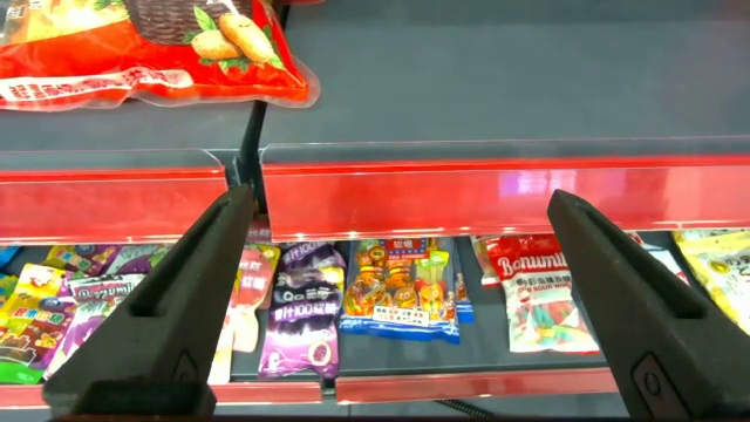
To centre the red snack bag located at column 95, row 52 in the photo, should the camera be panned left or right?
left
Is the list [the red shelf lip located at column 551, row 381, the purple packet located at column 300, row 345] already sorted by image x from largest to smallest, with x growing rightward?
yes
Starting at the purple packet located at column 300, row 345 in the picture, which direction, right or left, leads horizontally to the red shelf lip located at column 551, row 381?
right
